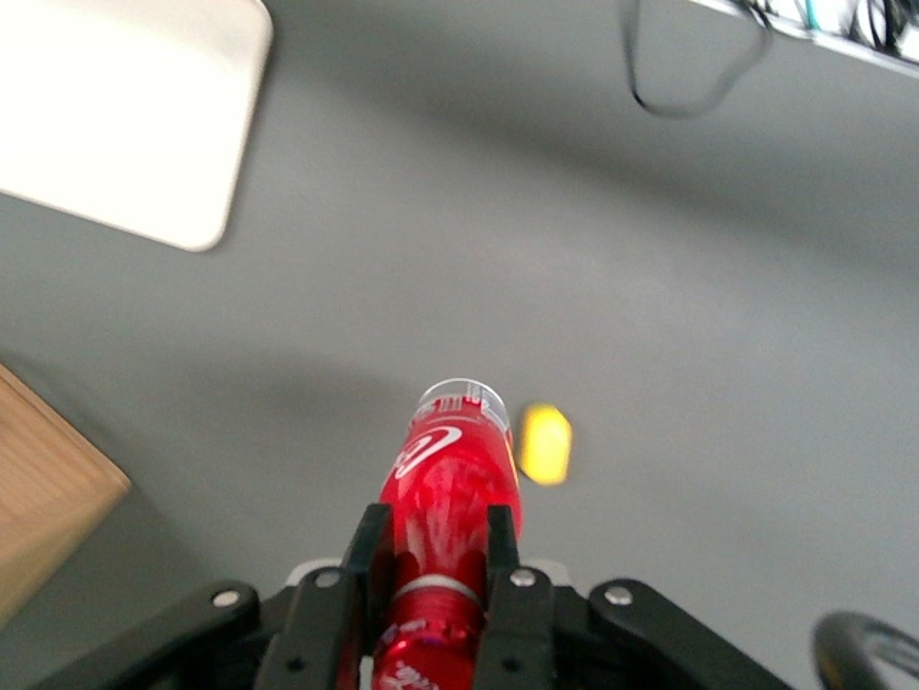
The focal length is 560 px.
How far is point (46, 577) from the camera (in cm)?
63.6
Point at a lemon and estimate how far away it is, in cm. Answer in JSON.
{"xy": [544, 444], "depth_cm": 56.5}
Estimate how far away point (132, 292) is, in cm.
59.8
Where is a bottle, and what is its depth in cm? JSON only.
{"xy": [448, 496], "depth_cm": 15.2}
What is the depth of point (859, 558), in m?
0.622
